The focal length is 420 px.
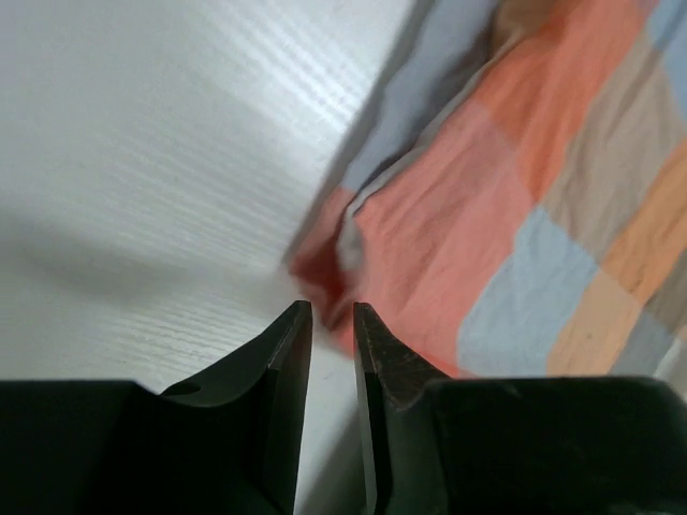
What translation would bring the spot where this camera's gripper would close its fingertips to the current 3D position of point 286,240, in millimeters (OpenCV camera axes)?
(-18, -25, 15)

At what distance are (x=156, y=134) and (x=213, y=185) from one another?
0.023 metres

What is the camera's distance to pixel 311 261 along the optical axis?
17.0 cm

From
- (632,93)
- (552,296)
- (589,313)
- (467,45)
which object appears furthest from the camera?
(589,313)

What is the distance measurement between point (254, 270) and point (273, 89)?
0.066 meters

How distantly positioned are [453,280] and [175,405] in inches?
7.28

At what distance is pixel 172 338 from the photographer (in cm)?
15.5

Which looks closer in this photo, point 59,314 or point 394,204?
point 59,314

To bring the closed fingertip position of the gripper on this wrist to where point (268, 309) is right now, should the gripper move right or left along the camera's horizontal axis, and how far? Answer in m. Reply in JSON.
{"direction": "left", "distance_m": 0.026}

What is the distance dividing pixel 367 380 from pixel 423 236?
0.119 metres

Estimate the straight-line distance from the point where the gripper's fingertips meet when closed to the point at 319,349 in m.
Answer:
0.050

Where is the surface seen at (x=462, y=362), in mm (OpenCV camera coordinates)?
(67, 57, 242)

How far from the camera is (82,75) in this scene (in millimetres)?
115

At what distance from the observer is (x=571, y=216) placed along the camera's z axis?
24.7cm

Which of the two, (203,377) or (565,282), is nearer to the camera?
(203,377)

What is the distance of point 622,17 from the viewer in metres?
0.200

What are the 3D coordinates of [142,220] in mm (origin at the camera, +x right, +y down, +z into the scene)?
(-66, -14, 136)

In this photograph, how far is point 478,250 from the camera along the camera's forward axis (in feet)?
0.702

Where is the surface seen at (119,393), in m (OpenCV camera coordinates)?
(-0.019, 0.011, 0.034)

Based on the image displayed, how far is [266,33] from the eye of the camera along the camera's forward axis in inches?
5.32

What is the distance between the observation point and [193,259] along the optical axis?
149 mm

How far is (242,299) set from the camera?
0.164m

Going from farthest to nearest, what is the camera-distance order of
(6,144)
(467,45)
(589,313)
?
(589,313), (467,45), (6,144)

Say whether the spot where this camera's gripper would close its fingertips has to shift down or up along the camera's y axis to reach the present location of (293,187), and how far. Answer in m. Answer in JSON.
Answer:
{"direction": "up", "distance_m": 0.045}

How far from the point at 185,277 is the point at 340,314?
66mm

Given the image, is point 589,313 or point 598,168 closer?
point 598,168

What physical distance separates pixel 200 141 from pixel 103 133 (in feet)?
0.091
